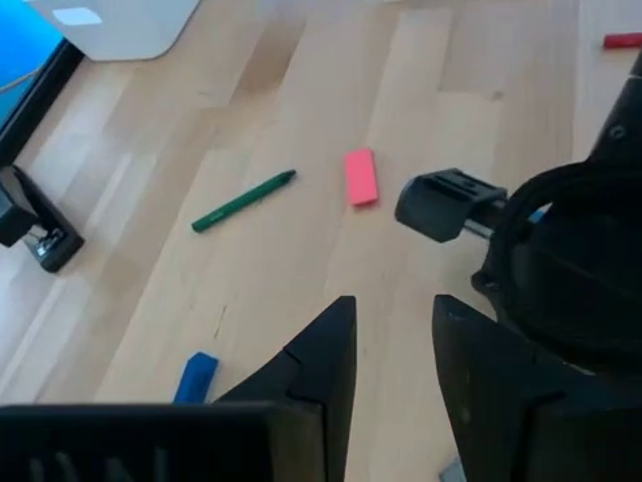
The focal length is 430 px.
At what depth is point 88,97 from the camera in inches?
19.22

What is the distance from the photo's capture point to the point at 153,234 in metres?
0.355

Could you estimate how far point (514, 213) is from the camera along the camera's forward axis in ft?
0.463

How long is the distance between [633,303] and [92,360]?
0.326 metres

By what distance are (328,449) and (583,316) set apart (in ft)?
0.295

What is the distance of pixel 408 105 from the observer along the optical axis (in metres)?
0.330

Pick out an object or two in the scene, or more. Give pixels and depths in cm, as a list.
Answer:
- black stapler (20, 213): 34.0 cm
- small pink eraser (360, 174): 30.7 cm
- thin green stick (242, 201): 33.3 cm
- short blue block (197, 378): 26.6 cm

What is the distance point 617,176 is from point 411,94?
0.745 feet

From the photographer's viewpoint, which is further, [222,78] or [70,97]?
[70,97]

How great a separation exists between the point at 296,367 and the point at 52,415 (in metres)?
0.037

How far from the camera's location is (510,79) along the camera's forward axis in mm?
309

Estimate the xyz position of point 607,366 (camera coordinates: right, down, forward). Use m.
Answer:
(0.078, 0.034, 0.111)

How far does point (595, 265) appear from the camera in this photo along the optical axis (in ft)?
0.394

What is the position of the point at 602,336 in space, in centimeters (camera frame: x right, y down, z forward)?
(7.7, 2.6, 11.1)

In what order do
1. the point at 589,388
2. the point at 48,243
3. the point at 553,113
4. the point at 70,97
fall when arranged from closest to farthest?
the point at 589,388 < the point at 553,113 < the point at 48,243 < the point at 70,97

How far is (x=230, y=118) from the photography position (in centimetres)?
39.1

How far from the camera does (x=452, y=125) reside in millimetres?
307

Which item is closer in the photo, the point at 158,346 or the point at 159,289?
the point at 158,346
